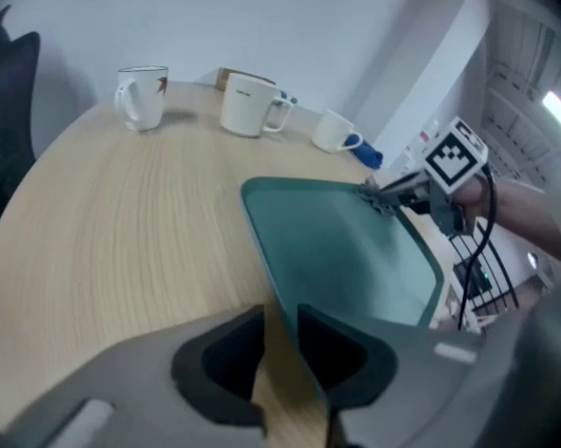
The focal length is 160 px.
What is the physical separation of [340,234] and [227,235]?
0.430 ft

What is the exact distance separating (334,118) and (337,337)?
41.0 cm

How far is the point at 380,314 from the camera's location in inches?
5.57

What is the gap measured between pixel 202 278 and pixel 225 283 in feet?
0.058

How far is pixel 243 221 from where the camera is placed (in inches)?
5.99

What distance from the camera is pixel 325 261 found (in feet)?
0.506

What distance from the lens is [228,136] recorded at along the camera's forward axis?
0.828 ft

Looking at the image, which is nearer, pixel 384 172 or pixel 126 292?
pixel 126 292

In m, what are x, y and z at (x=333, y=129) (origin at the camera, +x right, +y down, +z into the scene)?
(0.127, -0.225, 0.342)

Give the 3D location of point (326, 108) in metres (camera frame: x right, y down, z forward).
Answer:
(0.293, -0.711, 0.848)

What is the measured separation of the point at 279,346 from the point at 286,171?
226mm

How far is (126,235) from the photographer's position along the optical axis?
0.313ft

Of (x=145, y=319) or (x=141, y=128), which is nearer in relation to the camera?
(x=145, y=319)

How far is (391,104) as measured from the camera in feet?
2.538

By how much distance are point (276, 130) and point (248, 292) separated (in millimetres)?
286

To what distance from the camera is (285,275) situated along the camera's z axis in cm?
13.2

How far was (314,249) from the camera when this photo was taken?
15.8 centimetres

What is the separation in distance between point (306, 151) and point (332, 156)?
0.088 metres

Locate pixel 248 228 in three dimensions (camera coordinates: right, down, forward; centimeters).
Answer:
(-3.0, 0.4, 14.9)

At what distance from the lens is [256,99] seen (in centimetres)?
22.0

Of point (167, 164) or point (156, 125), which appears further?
point (156, 125)

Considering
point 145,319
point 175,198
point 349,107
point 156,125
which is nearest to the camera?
point 145,319

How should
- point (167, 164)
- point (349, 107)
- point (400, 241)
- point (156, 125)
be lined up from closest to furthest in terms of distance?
point (167, 164) → point (156, 125) → point (400, 241) → point (349, 107)
